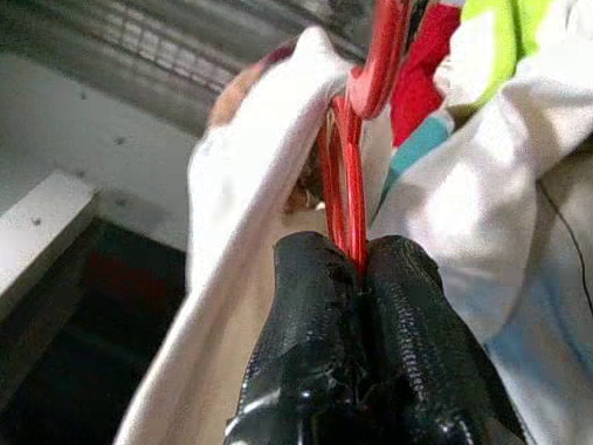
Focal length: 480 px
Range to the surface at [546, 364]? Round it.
5 inches or so.
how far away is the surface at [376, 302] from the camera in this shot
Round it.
Close to 3 inches.
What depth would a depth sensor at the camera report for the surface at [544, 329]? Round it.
Around 5 inches.
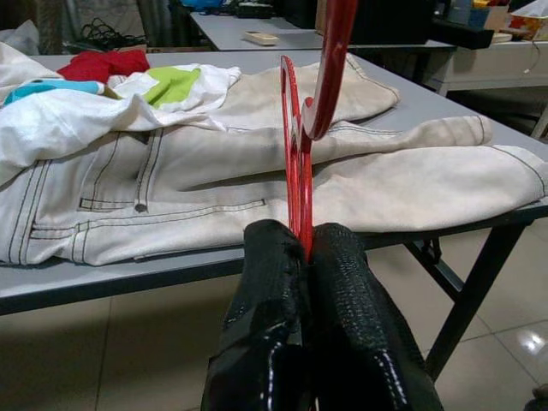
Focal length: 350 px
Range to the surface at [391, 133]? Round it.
16 inches or so.
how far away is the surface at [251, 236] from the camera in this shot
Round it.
Close to 3 inches.
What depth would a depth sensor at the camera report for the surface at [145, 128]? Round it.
Around 10 inches.
